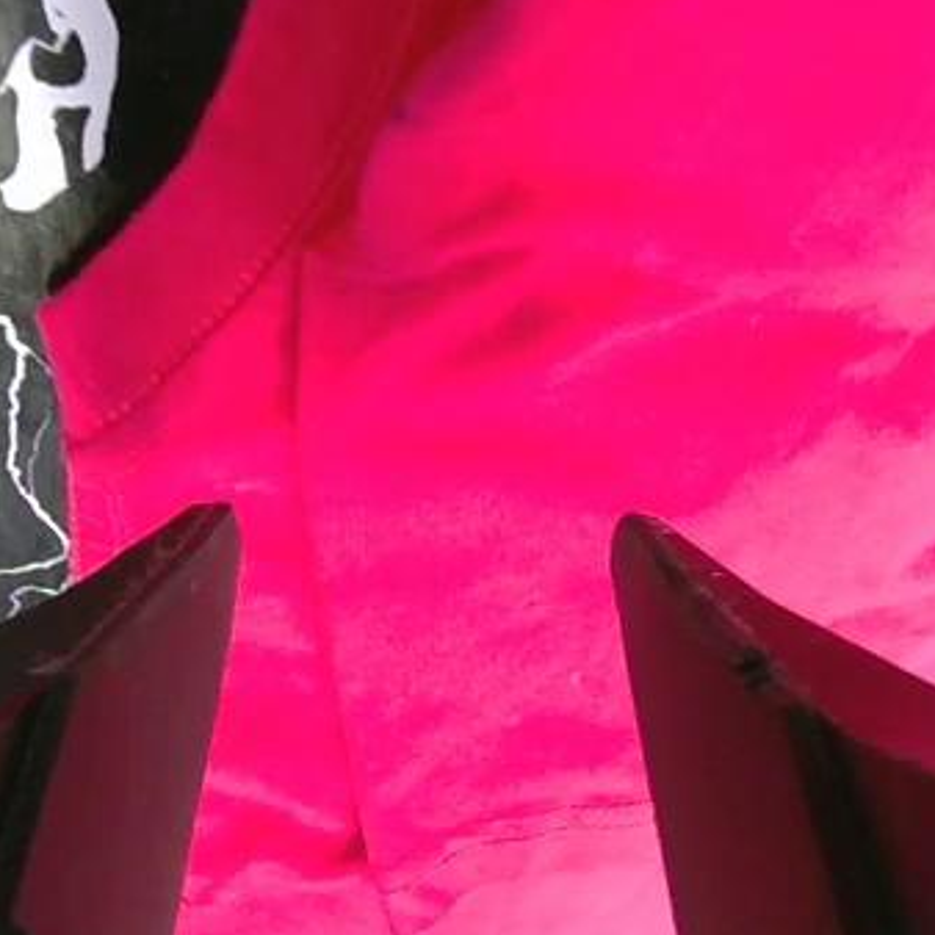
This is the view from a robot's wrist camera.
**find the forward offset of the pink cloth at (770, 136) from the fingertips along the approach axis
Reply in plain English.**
About 4.9 centimeters.

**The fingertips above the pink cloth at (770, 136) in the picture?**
No.

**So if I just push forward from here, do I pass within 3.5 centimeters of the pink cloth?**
No

